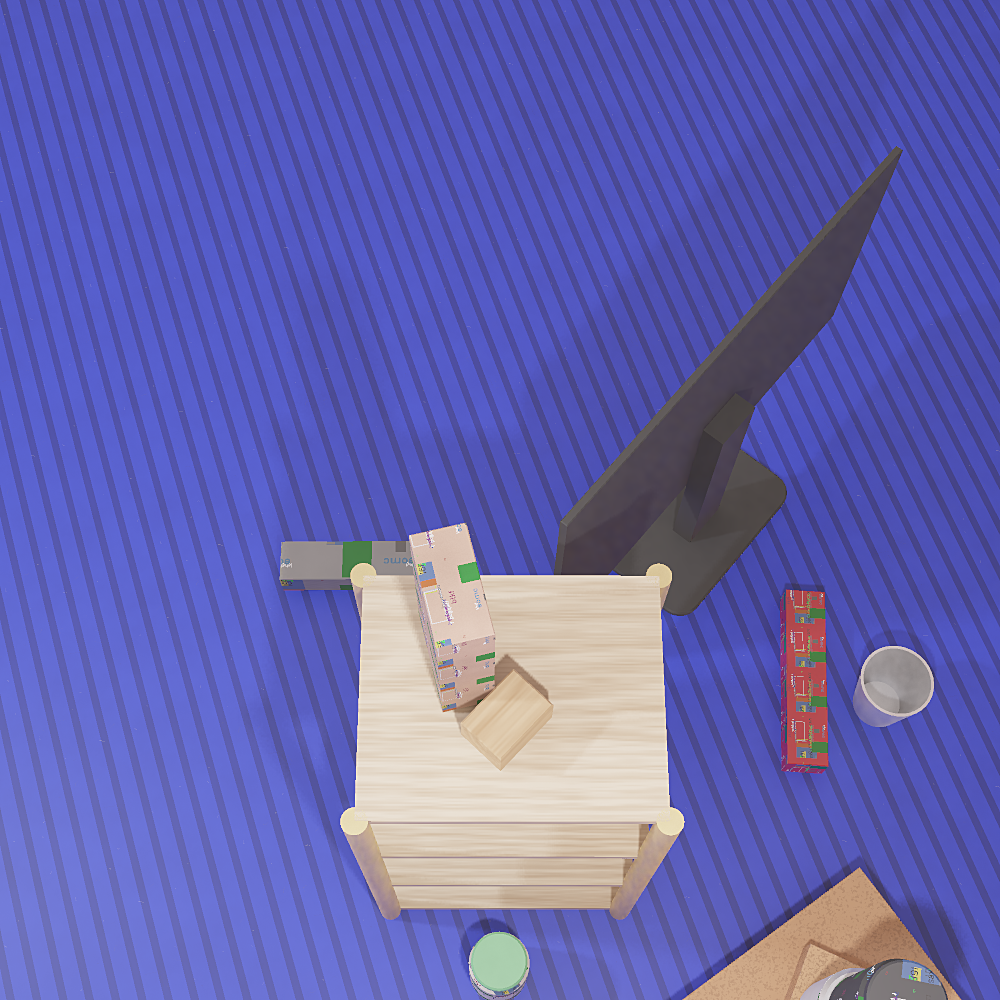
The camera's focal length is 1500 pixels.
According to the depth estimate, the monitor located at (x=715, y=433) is 1.51 meters from the camera.
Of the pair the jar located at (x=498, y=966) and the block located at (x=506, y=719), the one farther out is the jar.
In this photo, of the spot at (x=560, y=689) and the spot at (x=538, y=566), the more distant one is the spot at (x=538, y=566).
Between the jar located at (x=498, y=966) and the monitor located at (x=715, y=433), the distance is 0.57 meters.
